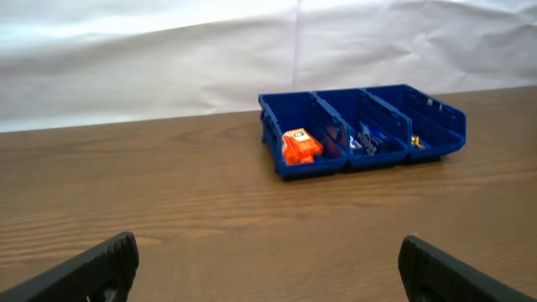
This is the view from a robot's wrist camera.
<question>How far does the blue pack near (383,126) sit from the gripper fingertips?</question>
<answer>around 0.416 m</answer>
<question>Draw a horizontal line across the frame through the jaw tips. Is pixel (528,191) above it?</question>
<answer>yes</answer>
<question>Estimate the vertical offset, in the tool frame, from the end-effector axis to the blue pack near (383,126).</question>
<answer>down 0.090 m</answer>
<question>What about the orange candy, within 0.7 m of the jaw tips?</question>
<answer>yes</answer>
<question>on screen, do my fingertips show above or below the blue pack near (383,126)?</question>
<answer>below</answer>
